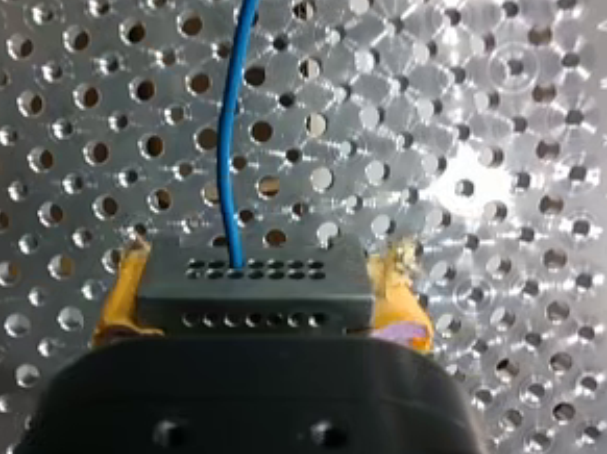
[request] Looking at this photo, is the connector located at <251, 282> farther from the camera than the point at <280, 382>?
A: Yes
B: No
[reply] A
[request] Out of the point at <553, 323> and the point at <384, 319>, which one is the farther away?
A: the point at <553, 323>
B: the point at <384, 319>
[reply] A
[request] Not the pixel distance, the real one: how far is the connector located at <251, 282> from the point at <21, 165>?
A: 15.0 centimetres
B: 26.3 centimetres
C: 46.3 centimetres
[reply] A
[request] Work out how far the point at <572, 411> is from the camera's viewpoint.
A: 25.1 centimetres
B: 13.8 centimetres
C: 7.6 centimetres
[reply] A
